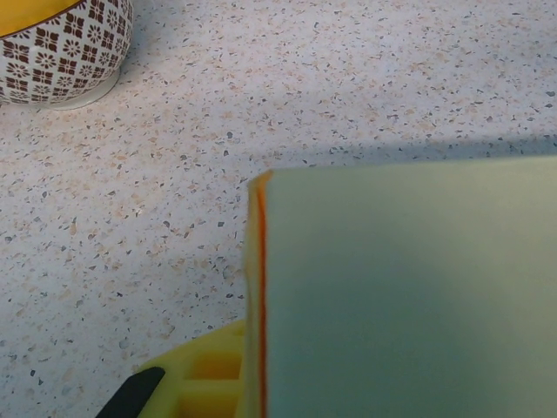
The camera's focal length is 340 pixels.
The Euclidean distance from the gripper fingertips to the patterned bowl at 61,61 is 15.3 cm.
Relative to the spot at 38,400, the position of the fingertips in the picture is higher.
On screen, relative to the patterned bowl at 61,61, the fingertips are lower.
